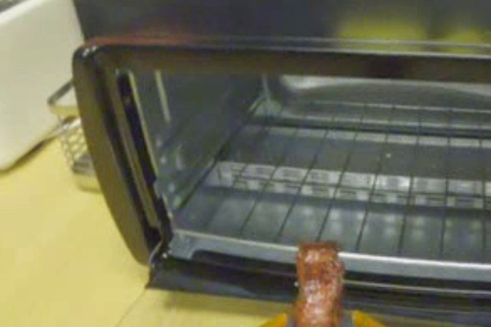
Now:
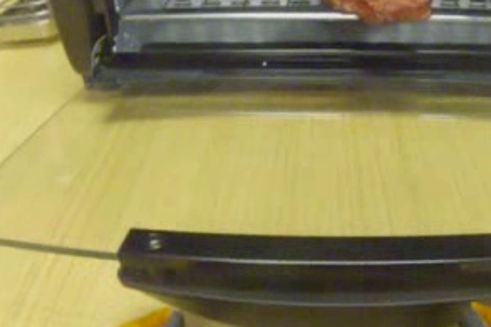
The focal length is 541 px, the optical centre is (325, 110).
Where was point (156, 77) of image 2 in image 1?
[204, 286]
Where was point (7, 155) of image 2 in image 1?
out of view
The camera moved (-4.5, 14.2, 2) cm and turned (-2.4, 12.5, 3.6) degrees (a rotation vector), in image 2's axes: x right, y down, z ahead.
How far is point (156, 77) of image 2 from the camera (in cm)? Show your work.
Match in image 1: (204, 286)
Lens distortion: too large to triangulate
Estimated depth ≈ 28.5 cm
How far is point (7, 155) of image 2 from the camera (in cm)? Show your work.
Match in image 1: out of view, so can't triangulate
Estimated depth ≈ 25.7 cm
